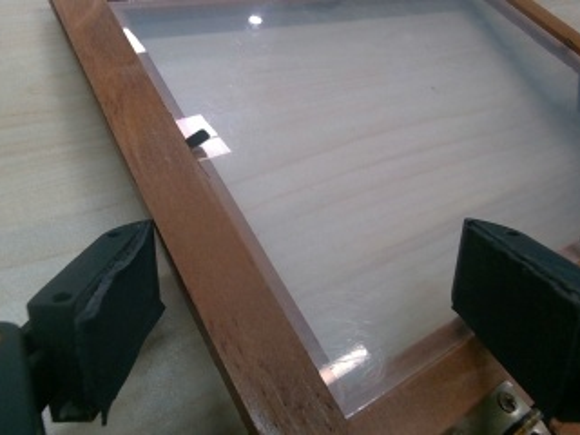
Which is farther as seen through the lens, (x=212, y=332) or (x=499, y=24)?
(x=499, y=24)

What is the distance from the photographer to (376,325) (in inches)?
5.57

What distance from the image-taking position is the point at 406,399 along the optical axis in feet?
0.27

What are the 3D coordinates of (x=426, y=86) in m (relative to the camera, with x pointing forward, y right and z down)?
(0.213, 0.072, -0.070)

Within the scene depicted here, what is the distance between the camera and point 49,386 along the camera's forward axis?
2.36 inches

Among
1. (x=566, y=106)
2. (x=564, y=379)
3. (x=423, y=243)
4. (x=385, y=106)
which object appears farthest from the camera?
(x=566, y=106)

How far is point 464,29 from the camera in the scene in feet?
0.83

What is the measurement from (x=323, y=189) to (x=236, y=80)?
0.199 ft

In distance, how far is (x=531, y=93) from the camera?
0.807ft

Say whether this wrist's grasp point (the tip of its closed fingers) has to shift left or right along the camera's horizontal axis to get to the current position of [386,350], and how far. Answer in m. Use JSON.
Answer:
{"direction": "right", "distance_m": 0.031}

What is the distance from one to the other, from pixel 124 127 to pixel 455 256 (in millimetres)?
137

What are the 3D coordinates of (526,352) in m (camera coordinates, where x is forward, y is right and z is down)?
(0.074, 0.043, 0.025)

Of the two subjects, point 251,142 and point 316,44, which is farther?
point 316,44

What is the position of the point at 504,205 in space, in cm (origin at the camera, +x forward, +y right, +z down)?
(19.3, 10.2, -0.6)

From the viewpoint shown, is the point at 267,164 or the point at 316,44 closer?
the point at 267,164

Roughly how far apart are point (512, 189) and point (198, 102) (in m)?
0.16

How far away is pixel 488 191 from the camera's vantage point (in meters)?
0.19

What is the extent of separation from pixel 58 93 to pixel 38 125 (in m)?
0.02

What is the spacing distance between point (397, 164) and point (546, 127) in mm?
116

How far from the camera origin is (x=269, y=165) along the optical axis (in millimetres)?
155

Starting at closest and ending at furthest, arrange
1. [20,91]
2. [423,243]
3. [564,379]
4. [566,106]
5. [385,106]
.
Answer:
[564,379], [20,91], [423,243], [385,106], [566,106]

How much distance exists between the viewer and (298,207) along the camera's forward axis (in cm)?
15.1

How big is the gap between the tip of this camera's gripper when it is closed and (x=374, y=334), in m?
0.05

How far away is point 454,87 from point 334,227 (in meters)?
0.12

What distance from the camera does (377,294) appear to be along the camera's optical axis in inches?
5.80

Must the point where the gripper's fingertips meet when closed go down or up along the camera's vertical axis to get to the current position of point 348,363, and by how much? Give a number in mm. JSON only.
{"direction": "down", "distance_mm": 41}

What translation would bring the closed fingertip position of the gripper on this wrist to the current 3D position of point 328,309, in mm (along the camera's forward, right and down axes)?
(24, 11, 24)
